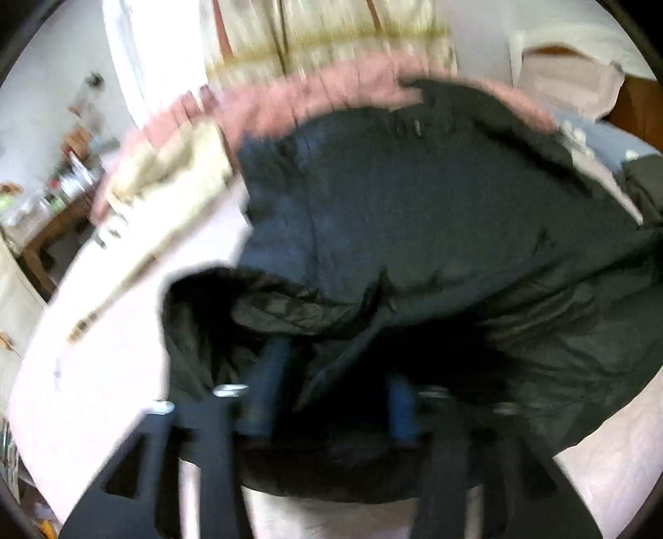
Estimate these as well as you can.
Can you tell me which is farther away, point x=199, y=109 or point x=169, y=86? Answer: point x=169, y=86
Given point x=196, y=212 and point x=133, y=257, return the one closer to the camera. Answer: point x=133, y=257
distance camera point x=210, y=123
[centimetres] Answer: around 45.9 centimeters
Where along the depth axis is point x=211, y=196, counting from the camera (centimetres)? Answer: around 43.2 centimeters
How far does point x=189, y=223 lie from the point of view of this shot (centimetres)? Answer: around 38.5 centimeters
Calculate the distance from point x=189, y=223 to point x=211, y=196. [centimetres] Answer: around 8.0 centimeters
